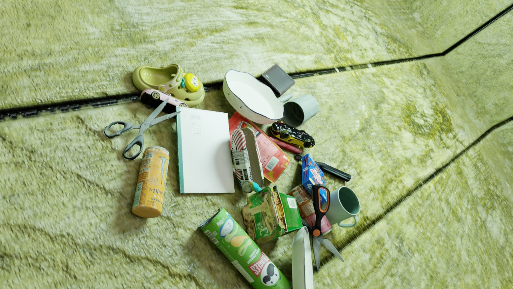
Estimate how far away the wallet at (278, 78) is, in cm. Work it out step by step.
Edges: (266, 70), (287, 90)
Physical size across the line of sight ~ 9.8 cm
Apparent size = sqrt((287 - 266)**2 + (90 - 70)**2) = 29 px
Focal length ~ 370 px
Distance = focal length * physical size / apparent size = 370 * 9.8 / 29 = 125.0 cm
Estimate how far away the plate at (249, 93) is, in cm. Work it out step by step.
Edges: (224, 77), (282, 117)
Physical size across the line of sight ~ 20.5 cm
Apparent size = sqrt((282 - 224)**2 + (117 - 77)**2) = 70 px
Distance = focal length * physical size / apparent size = 370 * 20.5 / 70 = 108.4 cm
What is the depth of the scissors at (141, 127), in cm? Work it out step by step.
Edges: (123, 157), (177, 112)
Physical size across the line of sight ~ 15.8 cm
Apparent size = sqrt((177 - 123)**2 + (157 - 112)**2) = 70 px
Distance = focal length * physical size / apparent size = 370 * 15.8 / 70 = 83.5 cm
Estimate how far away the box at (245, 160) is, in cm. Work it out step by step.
Edges: (239, 128), (251, 192)
Physical size across the line of sight ~ 16.2 cm
Apparent size = sqrt((251 - 239)**2 + (192 - 128)**2) = 65 px
Distance = focal length * physical size / apparent size = 370 * 16.2 / 65 = 92.2 cm
